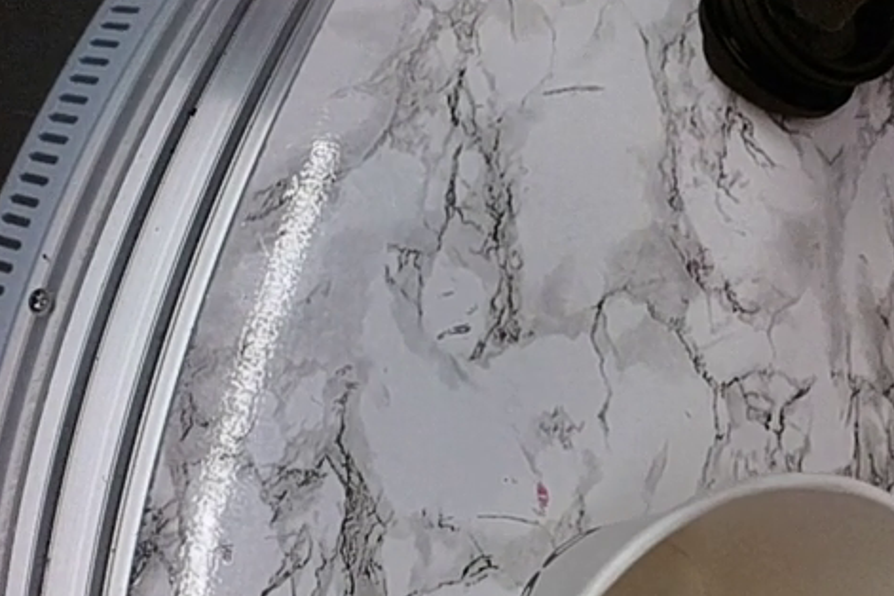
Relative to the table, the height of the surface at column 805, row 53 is 1.9 in.
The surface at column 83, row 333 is 0.0 in above the table.
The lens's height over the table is 9.5 in.
